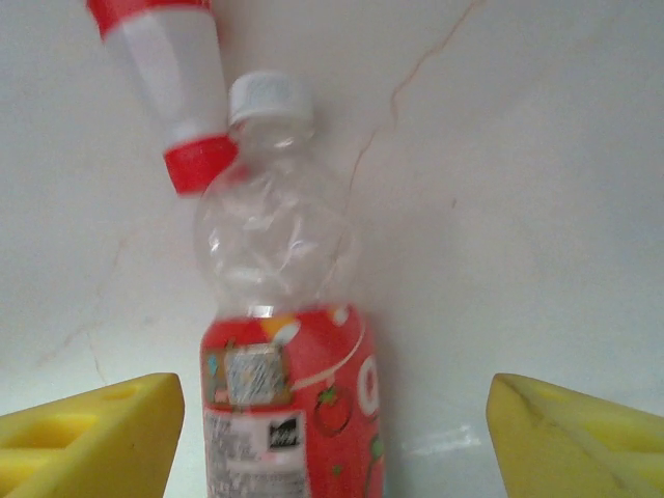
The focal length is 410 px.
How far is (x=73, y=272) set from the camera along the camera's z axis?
199 millimetres

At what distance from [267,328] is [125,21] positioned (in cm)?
11.8

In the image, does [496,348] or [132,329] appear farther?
[132,329]

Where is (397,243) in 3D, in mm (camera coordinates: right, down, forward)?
(27, -2, 164)

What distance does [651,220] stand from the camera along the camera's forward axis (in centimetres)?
14.5

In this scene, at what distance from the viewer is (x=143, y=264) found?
0.19 meters

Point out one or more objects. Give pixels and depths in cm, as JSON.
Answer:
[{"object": "slim bottle", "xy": [166, 83], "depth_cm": 14.6}]

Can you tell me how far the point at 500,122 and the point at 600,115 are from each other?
34mm

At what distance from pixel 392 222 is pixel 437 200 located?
1.9 cm

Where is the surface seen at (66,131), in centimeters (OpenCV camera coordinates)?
(-12.8, -5.7, 19.6)

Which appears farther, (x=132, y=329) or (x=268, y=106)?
(x=132, y=329)

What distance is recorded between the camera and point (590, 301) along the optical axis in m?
0.15

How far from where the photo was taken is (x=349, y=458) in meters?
0.12

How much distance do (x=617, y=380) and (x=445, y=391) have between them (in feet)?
0.20

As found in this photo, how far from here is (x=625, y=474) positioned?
5.5 cm

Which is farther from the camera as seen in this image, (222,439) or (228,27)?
(228,27)

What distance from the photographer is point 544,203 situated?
5.97 inches

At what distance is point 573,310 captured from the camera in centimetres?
15.1
